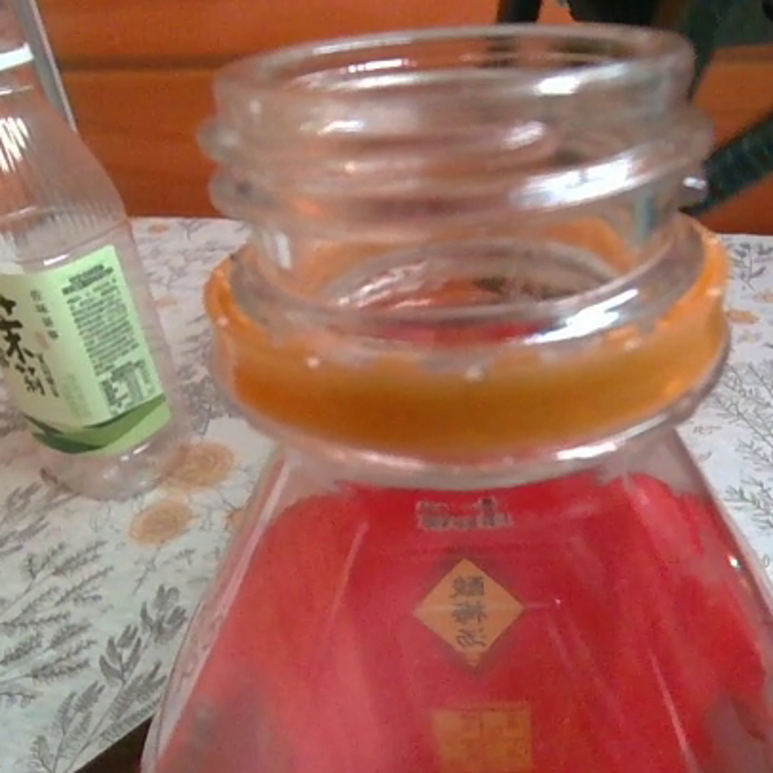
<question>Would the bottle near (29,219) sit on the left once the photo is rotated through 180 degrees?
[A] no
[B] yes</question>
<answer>A</answer>
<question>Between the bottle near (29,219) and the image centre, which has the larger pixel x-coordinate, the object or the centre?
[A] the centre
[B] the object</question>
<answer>A</answer>
